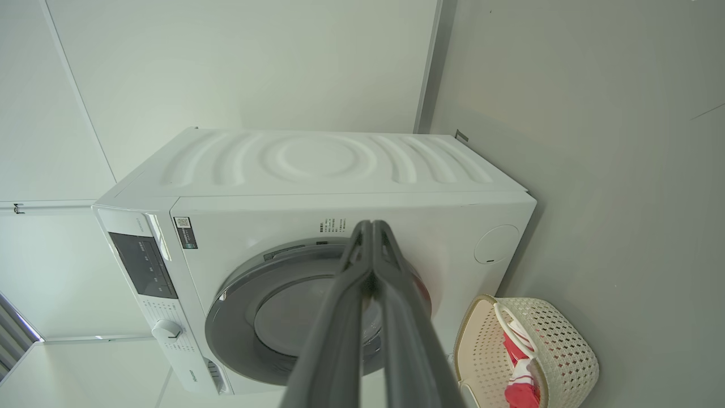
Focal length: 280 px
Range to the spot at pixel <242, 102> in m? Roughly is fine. Around 0.88 metres
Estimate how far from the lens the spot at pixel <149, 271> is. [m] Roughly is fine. Around 0.51 metres
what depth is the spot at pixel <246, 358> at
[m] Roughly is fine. Around 0.59 metres
